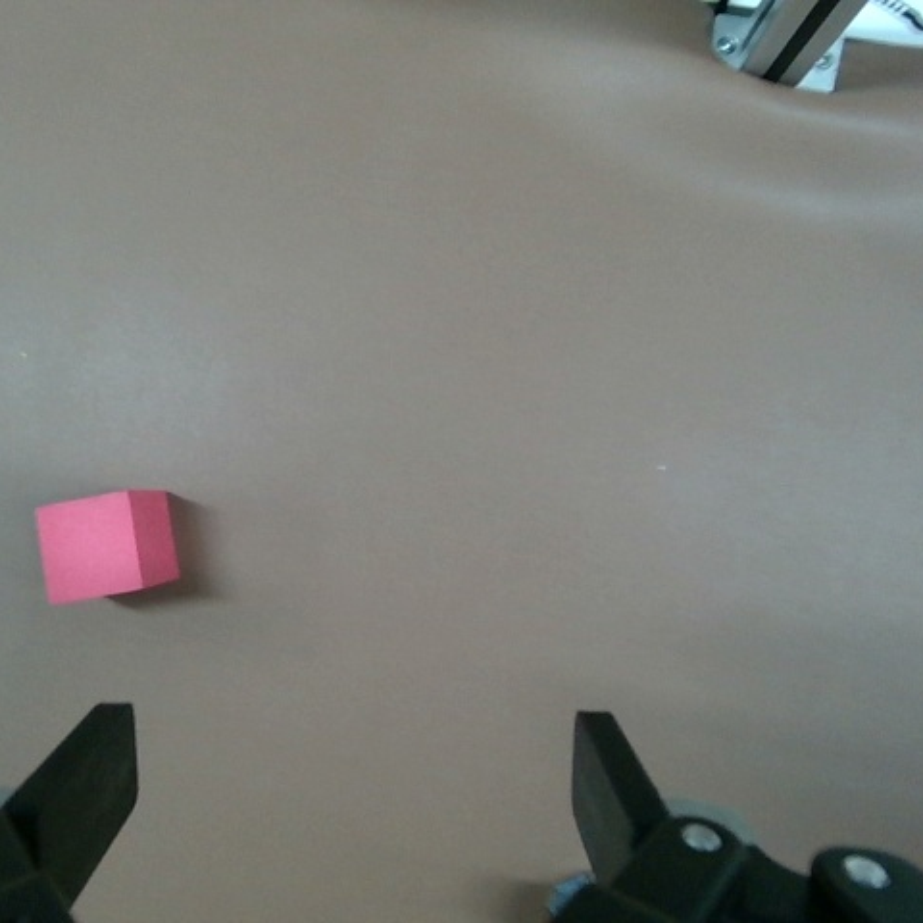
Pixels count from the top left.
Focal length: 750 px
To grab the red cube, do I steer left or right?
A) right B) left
B
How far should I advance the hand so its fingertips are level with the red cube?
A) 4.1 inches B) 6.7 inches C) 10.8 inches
C
